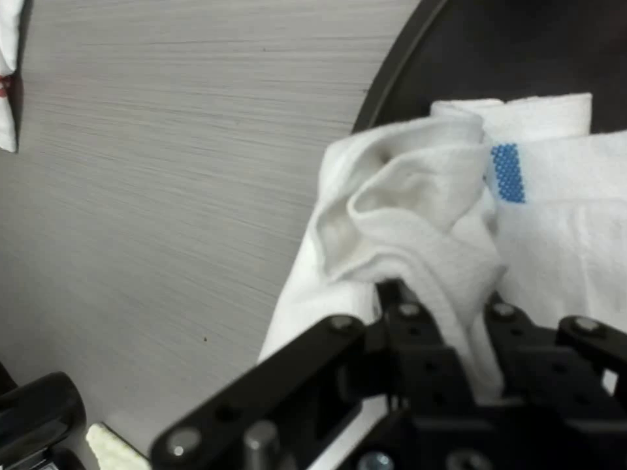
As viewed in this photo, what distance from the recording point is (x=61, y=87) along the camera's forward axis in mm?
406

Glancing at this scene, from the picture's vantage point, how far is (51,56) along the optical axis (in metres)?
0.402

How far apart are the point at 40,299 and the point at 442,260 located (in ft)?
1.842

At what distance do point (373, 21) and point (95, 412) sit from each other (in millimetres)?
509

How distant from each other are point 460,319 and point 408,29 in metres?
0.085

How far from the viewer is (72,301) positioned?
504 mm

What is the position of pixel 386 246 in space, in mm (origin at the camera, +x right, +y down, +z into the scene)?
(22, 3, 141)

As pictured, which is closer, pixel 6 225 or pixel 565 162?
pixel 565 162

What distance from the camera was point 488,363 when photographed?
115mm

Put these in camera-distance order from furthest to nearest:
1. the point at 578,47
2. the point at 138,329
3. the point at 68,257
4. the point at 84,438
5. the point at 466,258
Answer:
the point at 84,438 > the point at 68,257 > the point at 138,329 > the point at 578,47 > the point at 466,258

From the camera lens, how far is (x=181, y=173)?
12.91 inches

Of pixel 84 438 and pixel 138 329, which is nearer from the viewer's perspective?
pixel 138 329

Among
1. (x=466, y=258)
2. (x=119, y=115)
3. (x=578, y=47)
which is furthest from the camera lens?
(x=119, y=115)

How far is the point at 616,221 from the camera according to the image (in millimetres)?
150

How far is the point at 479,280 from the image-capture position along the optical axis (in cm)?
13.2

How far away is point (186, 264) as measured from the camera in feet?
1.152

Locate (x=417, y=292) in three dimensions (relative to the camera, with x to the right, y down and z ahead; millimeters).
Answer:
(30, 17, 136)

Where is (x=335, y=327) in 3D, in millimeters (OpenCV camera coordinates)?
(5, 23, 117)

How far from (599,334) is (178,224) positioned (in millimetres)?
286

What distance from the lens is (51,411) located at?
535 millimetres

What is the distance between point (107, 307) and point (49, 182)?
0.132 metres

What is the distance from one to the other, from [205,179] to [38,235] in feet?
0.997

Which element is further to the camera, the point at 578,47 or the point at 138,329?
the point at 138,329
